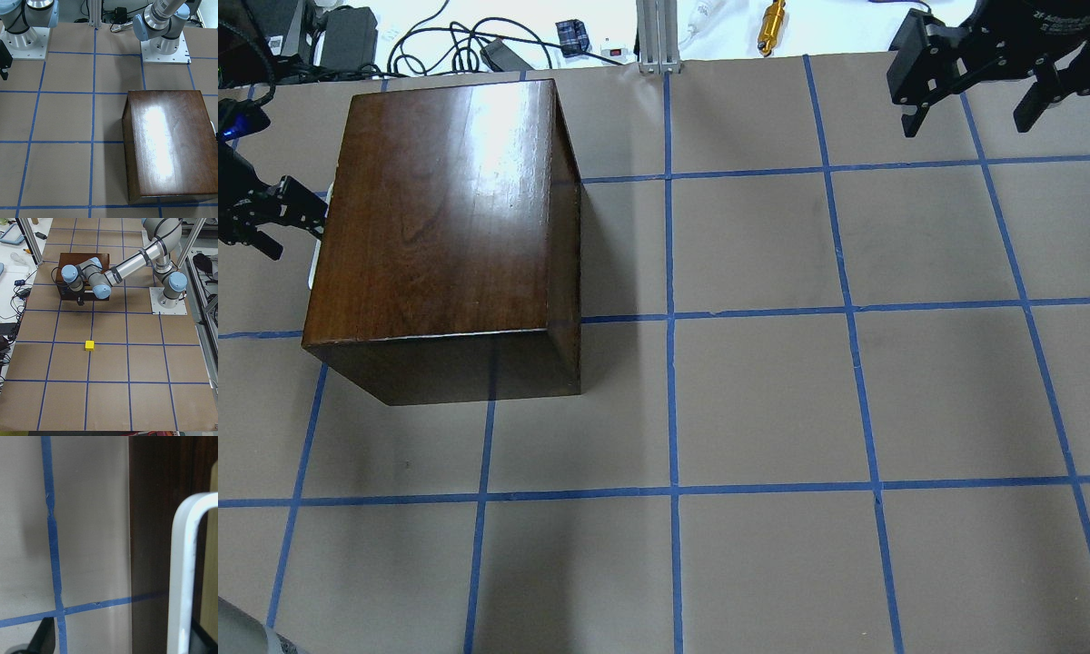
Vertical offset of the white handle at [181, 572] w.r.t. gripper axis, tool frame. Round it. 4 centimeters up
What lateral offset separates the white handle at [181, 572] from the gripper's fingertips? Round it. 4 centimeters right
